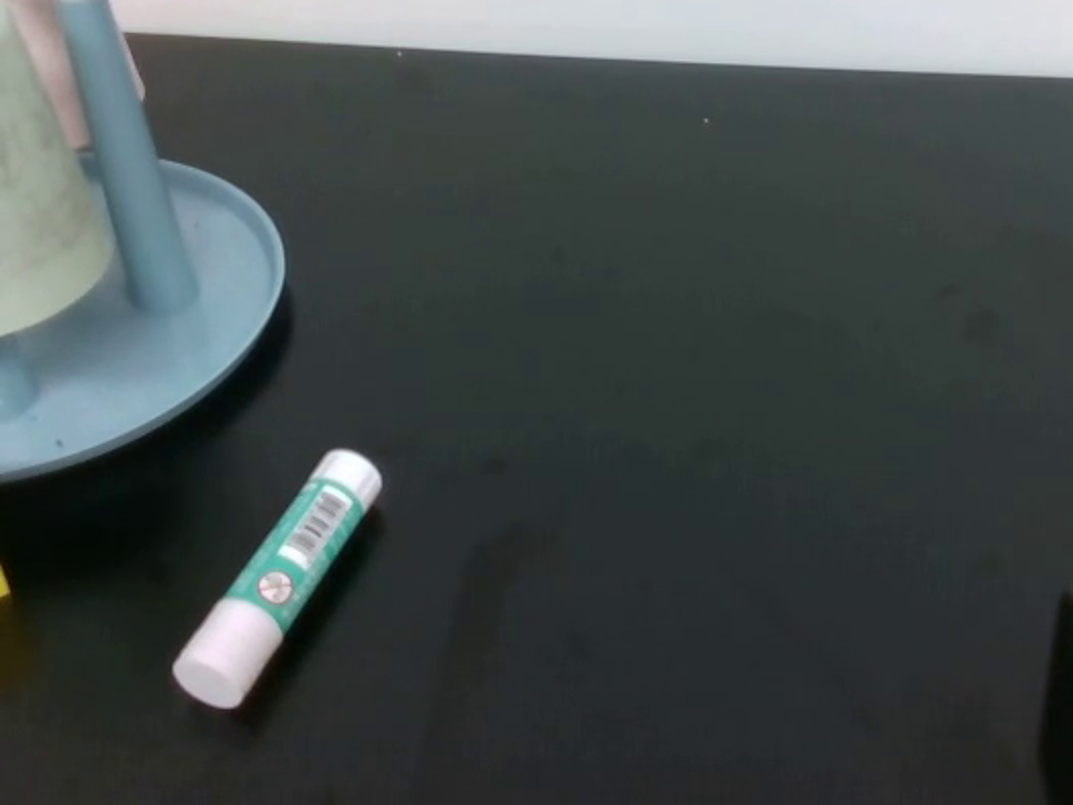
If you measured the glue stick @ x=225, y=656 with a tape, what would you get along its longest side? Measure in centimeters. Roughly is fine. 7 cm
